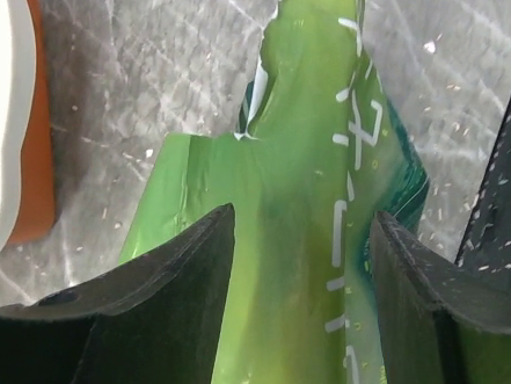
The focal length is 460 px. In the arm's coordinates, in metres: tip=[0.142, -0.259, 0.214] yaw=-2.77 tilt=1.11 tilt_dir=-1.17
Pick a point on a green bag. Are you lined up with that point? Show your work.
Green bag: at (318, 156)
Spot straight below the gripper: (303, 219)
Offset right in the image ≈ 0.004 m
Offset up in the image ≈ 0.022 m
Image right, in the arm's axes = (cos(yaw), sin(yaw)) = (cos(-2.77), sin(-2.77)) = (-0.932, -0.363)
Image up, in the arm's axes = (-sin(yaw), cos(yaw)) = (0.363, -0.932)
Move = offset right · image right + offset up · image up = 0.004 · (-0.932, -0.363) + 0.022 · (0.363, -0.932) = (0.004, -0.022) m
New position = tip + move = (0.142, -0.259) + (0.004, -0.022) = (0.146, -0.281) m
Distance to move = √(0.004² + (-0.022)²) = 0.022 m
Lined up (within 0.02 m)? 0.022 ≥ 0.02, so no
